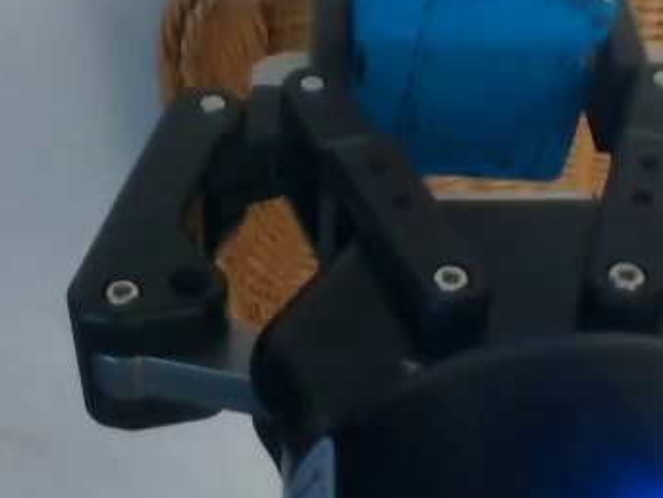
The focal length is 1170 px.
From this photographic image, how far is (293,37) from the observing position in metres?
0.42

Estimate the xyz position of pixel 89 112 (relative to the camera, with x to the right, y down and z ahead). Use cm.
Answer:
(-9.8, -5.5, 46.9)

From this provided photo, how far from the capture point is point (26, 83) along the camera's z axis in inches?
18.07

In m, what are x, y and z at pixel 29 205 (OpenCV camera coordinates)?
(-0.131, -0.019, 0.508)

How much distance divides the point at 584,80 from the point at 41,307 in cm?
40.4

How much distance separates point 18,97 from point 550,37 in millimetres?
316

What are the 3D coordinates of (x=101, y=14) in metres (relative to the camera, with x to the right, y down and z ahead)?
(-0.086, -0.088, 0.434)

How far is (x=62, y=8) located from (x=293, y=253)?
5.34 inches

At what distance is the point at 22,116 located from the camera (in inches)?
18.53

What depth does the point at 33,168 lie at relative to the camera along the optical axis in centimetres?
49.2

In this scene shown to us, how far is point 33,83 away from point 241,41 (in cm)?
10.1

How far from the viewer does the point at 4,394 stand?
1.990ft

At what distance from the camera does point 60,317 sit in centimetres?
56.2

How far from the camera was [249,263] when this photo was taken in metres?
0.47

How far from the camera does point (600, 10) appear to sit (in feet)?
0.62

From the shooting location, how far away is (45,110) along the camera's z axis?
0.47 meters
